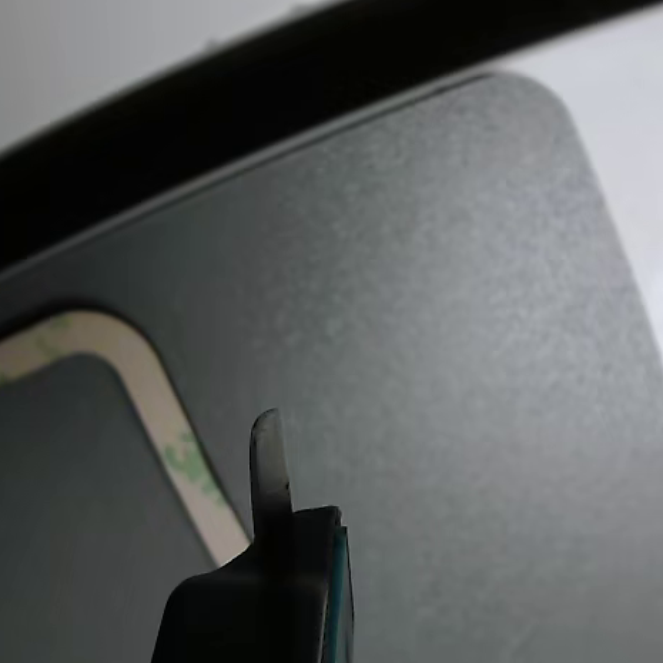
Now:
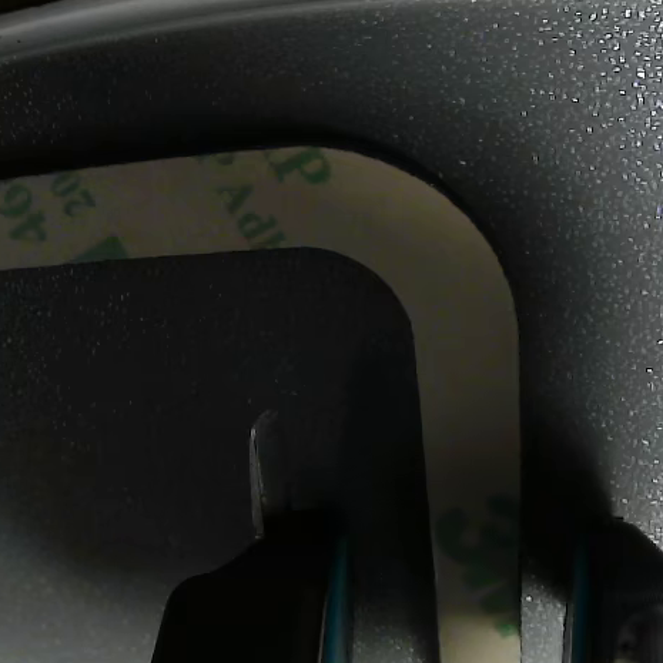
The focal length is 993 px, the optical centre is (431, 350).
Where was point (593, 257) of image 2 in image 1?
[178, 318]
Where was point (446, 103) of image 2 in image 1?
[101, 279]
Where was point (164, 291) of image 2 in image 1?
[29, 390]
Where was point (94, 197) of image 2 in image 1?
out of view
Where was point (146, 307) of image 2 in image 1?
[24, 399]
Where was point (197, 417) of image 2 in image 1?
[58, 442]
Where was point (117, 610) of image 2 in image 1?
[57, 562]
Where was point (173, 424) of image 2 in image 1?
[50, 449]
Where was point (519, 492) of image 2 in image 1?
[196, 433]
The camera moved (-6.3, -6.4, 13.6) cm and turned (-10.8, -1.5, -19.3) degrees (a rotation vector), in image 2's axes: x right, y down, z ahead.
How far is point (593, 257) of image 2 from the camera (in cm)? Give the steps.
Same point in image 1: (178, 318)
Lens distortion: too large to triangulate
Estimated depth: about 10.7 cm
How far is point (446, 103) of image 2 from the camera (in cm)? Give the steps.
Same point in image 1: (101, 279)
Lens distortion: too large to triangulate
Estimated depth: about 9.9 cm
